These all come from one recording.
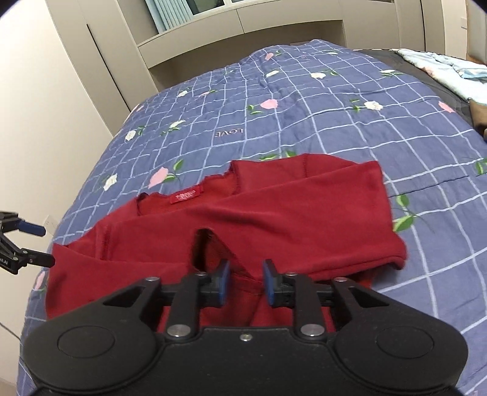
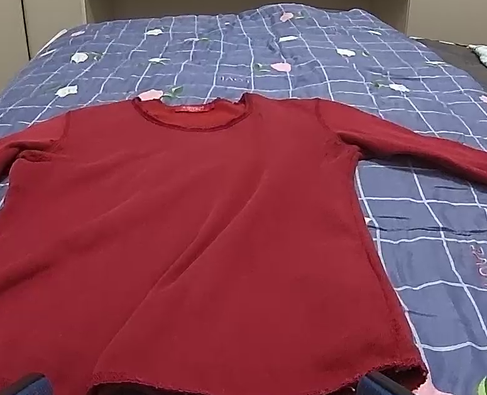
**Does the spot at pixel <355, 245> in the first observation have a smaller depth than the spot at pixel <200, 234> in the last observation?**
yes

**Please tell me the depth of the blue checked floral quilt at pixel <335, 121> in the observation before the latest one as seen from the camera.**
35.1 cm

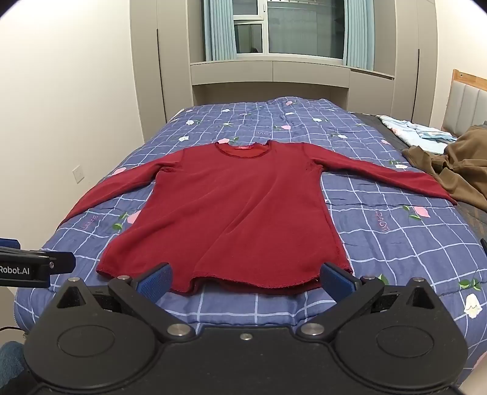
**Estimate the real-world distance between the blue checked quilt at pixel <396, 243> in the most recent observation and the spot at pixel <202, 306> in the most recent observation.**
31.8 cm

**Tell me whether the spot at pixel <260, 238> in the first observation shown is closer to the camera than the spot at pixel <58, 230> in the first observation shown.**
yes

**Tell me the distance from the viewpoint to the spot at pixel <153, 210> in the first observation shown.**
33.1 cm

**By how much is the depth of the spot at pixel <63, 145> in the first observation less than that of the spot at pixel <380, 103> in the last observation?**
59.9 cm

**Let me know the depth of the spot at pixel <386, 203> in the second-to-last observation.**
46.8 cm

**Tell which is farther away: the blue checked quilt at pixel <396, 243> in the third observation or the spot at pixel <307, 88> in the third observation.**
the spot at pixel <307, 88> in the third observation

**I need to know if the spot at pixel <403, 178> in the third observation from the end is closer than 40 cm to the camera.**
yes

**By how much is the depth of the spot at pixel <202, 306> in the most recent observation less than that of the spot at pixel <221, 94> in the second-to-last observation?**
50.6 cm

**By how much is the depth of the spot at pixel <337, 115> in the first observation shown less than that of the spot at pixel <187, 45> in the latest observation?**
115.0 cm

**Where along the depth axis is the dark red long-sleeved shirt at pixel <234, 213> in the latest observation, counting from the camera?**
40.7 cm

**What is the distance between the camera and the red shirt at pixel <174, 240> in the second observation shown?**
40.0 cm

